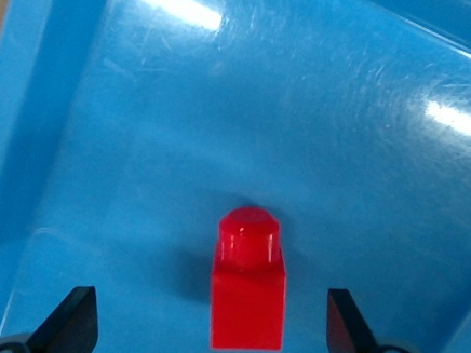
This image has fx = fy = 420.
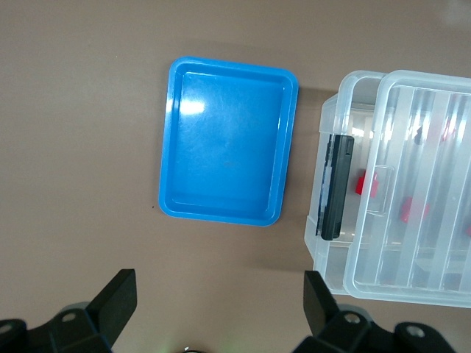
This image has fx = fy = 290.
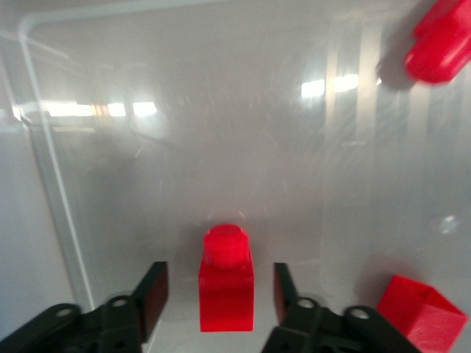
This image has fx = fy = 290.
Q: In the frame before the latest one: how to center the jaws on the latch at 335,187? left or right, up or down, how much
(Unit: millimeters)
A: Right by 172 mm / up by 21 mm
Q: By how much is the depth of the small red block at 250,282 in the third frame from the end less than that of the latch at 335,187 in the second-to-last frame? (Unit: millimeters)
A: 306 mm
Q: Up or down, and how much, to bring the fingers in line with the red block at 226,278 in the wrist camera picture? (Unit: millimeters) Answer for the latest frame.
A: Up by 10 mm
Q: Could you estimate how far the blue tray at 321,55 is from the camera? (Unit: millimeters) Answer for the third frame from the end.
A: Approximately 175 mm
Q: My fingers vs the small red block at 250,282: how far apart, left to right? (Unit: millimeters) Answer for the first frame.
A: Right by 15 mm
